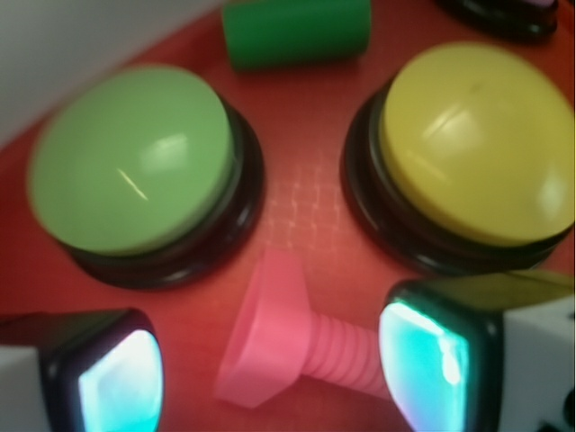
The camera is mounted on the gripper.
Determine the distance from the surface at [536, 82] to the bolt @ [288, 338]. Tell me briefly. Answer: About 11.2 cm.
The surface at [350, 184] is how far from the camera? Tell me briefly. Answer: Maybe 10.7 cm.
Under 10 cm from the camera, the bolt @ [288, 338]? True or false? Answer: True.
How far off is the green cylinder @ [297, 31] from whoever took this picture? Answer in a sentence. Answer: I'd say 11.7 cm.
Along the camera's viewing axis, how much farther is the surface at [499, 18] than the surface at [536, 82]? Answer in a sentence. Answer: The surface at [499, 18] is farther by 4.5 cm.
